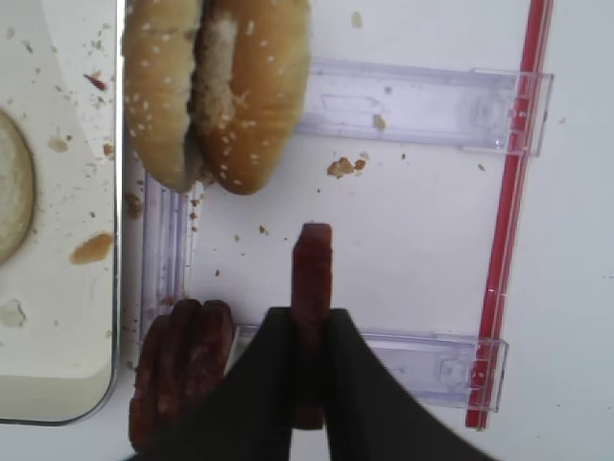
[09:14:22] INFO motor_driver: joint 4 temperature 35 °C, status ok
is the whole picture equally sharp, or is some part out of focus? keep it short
gripper at the bottom is blurry
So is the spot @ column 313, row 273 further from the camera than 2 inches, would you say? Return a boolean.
True
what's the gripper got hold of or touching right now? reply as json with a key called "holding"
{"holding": "dark red sausage-shaped item"}
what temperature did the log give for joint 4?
35 °c
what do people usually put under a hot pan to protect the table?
a trivet or heat mat
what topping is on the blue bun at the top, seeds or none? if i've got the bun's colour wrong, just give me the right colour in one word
brown
